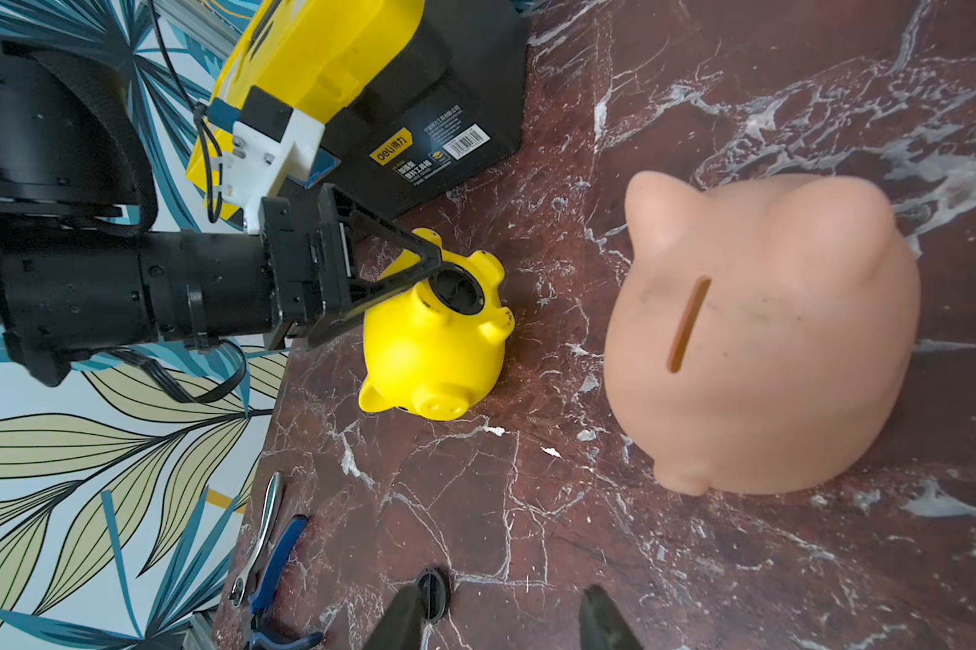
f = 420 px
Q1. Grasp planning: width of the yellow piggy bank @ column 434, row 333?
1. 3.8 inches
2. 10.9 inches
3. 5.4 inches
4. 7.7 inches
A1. 1

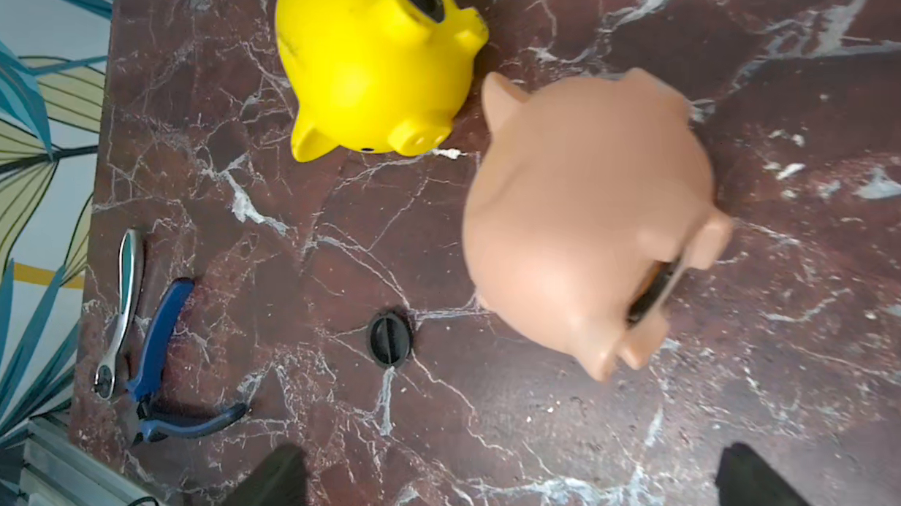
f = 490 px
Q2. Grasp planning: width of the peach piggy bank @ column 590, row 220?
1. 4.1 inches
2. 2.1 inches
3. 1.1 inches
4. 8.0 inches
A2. 1

